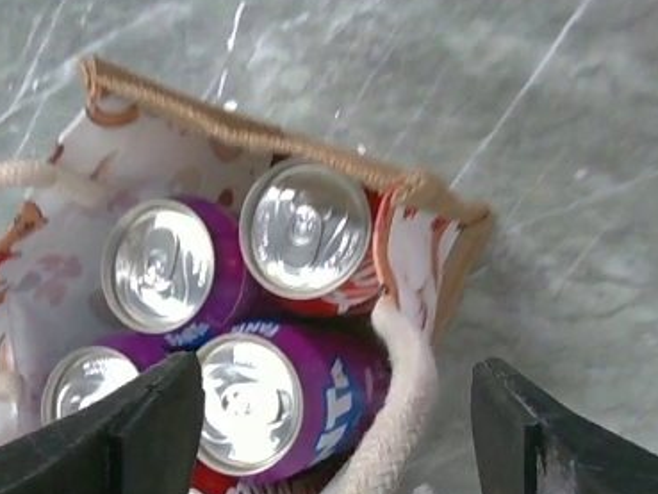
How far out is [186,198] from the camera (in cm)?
29.4

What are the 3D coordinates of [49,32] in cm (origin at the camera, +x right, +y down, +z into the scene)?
(-18.2, -13.9, 47.1)

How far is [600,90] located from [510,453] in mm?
290

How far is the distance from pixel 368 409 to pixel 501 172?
0.14 m

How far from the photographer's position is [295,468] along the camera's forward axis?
0.890ft

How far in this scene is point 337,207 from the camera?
0.26 meters

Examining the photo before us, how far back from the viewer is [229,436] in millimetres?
270

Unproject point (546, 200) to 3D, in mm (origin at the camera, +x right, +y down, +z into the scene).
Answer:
(110, -23, 351)

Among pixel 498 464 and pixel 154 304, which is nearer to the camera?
pixel 498 464

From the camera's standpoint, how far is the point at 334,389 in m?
0.28

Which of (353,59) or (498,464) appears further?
(353,59)

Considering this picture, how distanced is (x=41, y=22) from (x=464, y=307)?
0.33 metres

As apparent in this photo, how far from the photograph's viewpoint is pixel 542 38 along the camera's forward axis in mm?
361

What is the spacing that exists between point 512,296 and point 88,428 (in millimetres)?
282

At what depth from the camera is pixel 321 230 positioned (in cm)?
26.5

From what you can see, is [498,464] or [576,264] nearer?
[498,464]

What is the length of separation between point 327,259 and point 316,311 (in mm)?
25

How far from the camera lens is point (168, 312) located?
28.5cm

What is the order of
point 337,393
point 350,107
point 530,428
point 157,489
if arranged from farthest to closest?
point 350,107
point 337,393
point 157,489
point 530,428

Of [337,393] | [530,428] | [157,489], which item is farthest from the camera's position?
[337,393]

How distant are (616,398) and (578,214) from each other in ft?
0.30

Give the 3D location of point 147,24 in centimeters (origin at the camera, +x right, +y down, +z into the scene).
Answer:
(-11.2, -13.7, 44.5)

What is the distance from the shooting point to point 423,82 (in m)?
0.38
